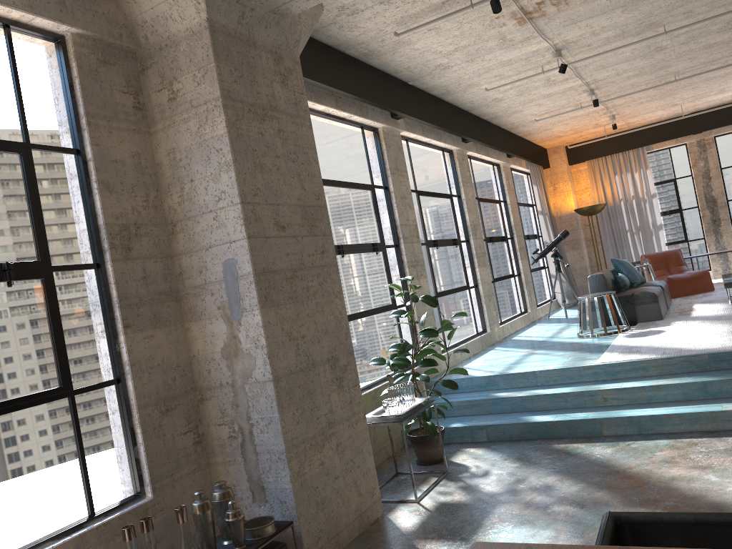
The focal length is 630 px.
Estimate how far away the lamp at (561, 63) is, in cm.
687.8
